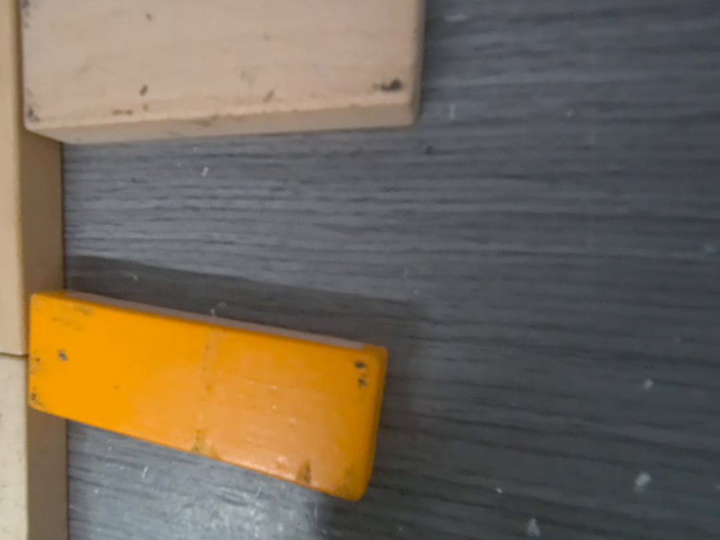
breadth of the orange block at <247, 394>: 2.9 cm
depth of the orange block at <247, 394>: 9.6 cm
